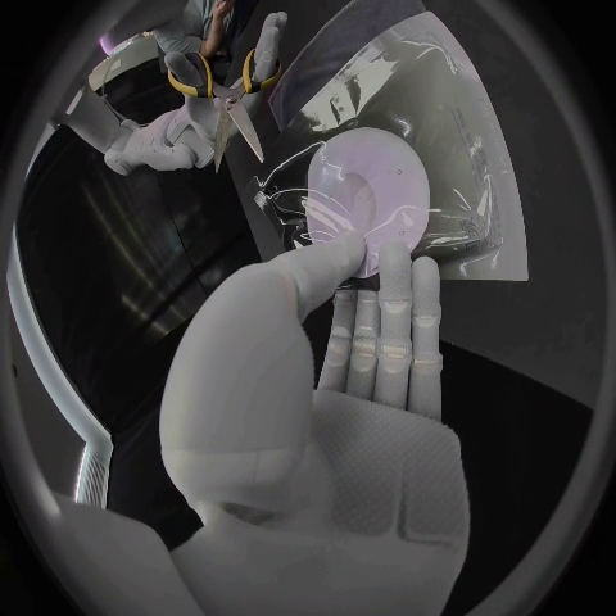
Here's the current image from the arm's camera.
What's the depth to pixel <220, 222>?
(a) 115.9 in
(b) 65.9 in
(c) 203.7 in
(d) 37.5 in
(d)
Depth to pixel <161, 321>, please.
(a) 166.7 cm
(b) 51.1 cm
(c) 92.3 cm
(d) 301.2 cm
(c)
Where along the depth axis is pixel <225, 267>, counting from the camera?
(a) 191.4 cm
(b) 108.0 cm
(b)
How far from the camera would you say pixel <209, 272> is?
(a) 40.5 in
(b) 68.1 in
(a)
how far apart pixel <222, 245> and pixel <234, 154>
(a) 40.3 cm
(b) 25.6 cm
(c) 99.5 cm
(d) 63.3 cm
(d)
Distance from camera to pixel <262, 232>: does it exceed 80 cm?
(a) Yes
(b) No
(b)
